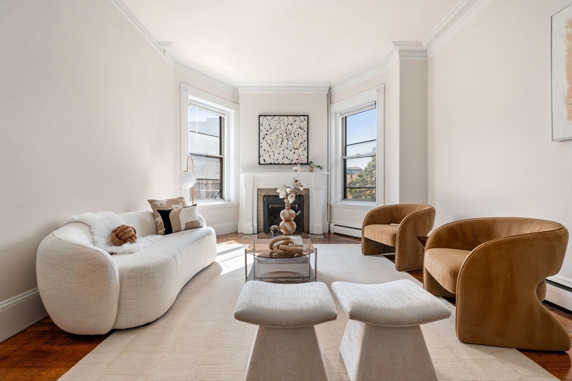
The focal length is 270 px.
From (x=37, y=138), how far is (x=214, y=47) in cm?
277

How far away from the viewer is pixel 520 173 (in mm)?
2512

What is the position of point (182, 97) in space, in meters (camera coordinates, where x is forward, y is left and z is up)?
(4.60, 1.73, 1.56)

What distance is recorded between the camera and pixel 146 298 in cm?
190

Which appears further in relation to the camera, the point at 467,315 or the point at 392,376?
the point at 467,315

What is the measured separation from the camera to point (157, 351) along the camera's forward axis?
1.64 metres

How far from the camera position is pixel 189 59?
447 cm

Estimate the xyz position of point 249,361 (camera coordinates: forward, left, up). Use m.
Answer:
(1.25, 0.17, -0.78)

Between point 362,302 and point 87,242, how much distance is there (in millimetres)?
2079

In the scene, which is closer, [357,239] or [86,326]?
[86,326]

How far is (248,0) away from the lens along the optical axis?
119 inches

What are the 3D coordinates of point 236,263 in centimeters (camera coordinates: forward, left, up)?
(343, 62, -92)

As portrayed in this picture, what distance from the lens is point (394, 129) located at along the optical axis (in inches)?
170

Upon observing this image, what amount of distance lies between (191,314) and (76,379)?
80 centimetres

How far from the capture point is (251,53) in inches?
167

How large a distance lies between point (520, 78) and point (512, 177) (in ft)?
2.96

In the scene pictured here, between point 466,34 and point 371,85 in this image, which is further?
point 371,85

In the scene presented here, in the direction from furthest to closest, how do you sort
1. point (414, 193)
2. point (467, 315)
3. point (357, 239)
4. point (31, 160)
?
point (357, 239), point (414, 193), point (31, 160), point (467, 315)

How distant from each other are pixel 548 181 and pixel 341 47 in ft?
10.0

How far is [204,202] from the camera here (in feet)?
16.8

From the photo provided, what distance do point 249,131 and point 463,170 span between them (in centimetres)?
373

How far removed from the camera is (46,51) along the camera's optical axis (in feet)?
7.02

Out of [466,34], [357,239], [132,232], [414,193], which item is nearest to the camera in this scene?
[132,232]
